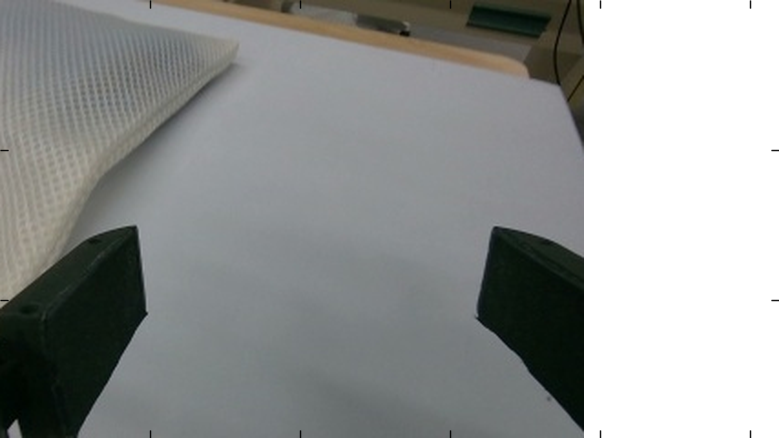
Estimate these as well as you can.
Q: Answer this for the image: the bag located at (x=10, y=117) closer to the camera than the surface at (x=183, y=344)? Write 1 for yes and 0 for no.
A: 0
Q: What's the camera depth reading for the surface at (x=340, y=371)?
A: 13.2 centimetres from the camera.
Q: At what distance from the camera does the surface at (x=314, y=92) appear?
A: About 27.1 centimetres from the camera.
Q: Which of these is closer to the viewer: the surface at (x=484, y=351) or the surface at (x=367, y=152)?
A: The surface at (x=484, y=351), it seems.
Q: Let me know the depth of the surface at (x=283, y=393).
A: Estimated at 12.5 centimetres.
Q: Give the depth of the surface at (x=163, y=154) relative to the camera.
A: 20.8 centimetres, roughly.
